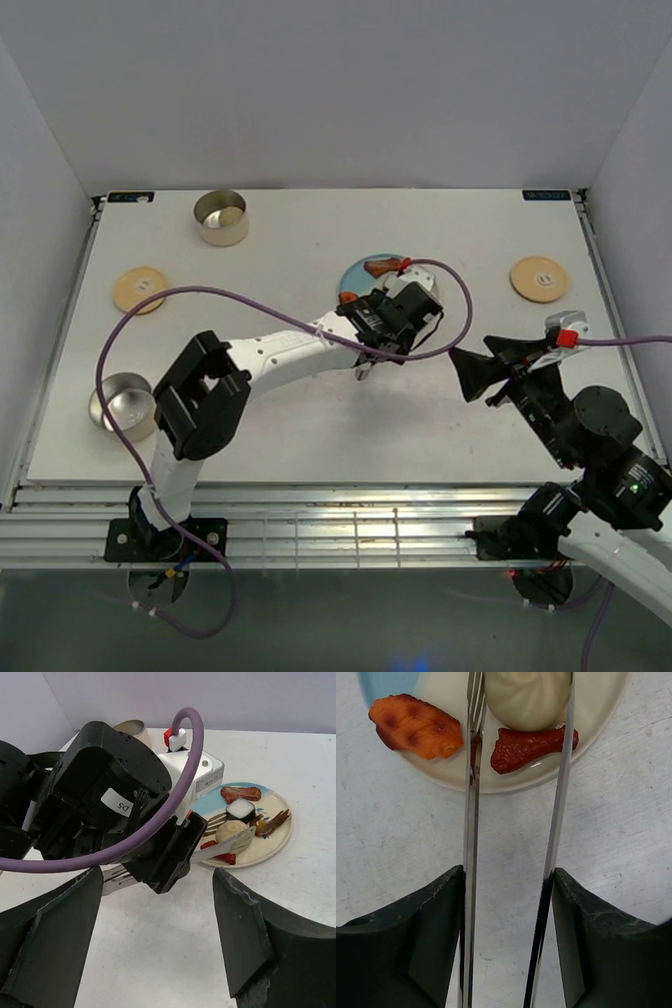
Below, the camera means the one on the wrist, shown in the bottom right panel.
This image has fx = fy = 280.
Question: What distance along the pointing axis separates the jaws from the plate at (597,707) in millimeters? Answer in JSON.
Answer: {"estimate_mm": 115}

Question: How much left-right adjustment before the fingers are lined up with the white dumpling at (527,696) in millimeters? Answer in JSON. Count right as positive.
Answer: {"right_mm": 10}

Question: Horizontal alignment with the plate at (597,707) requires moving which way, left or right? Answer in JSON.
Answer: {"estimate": "right"}

